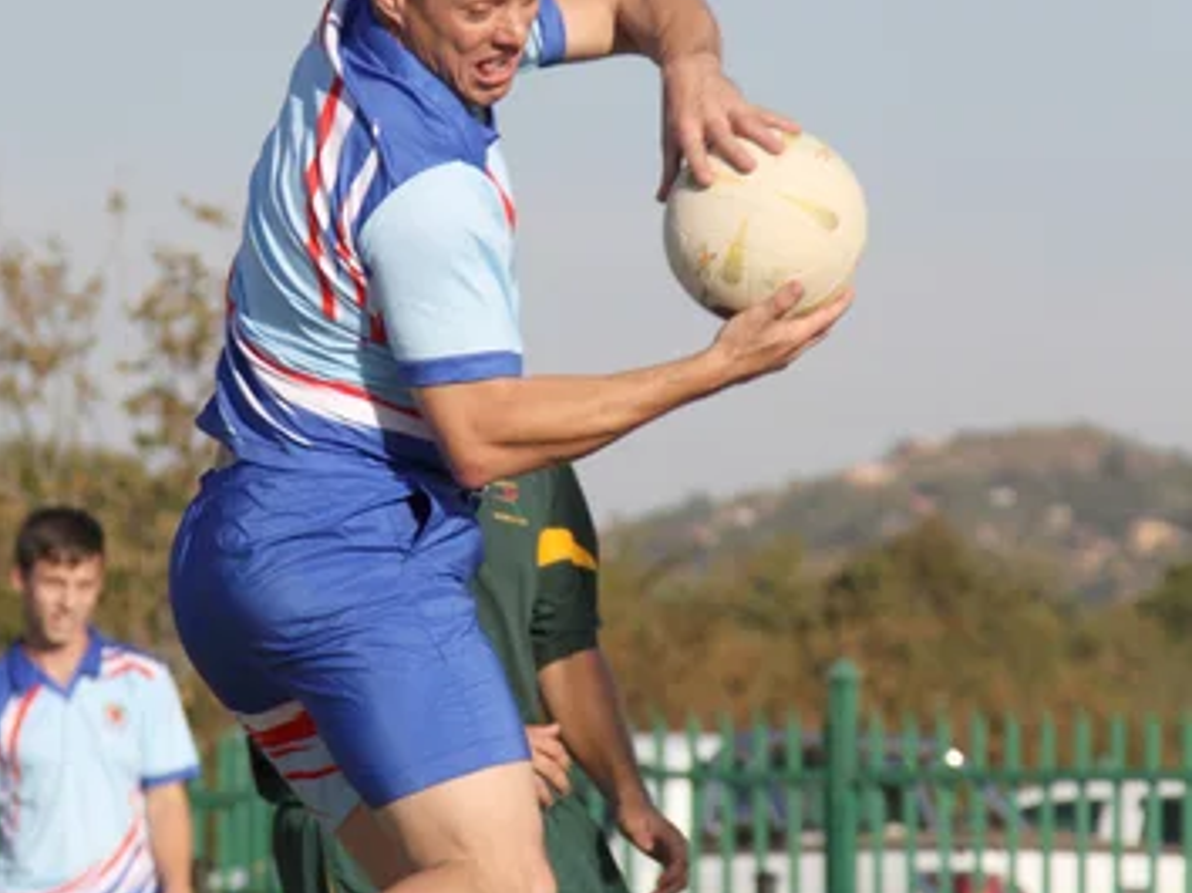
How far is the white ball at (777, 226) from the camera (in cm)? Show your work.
Endpoints: (663, 225), (868, 225)
True span ≈ 32.6 cm
Span in pixels = 868 - 663 = 205 px
Focal length ≈ 4090 px
Distance = focal length * true span / span in pixels = 4090 * 32.6 / 205 = 650.4 cm
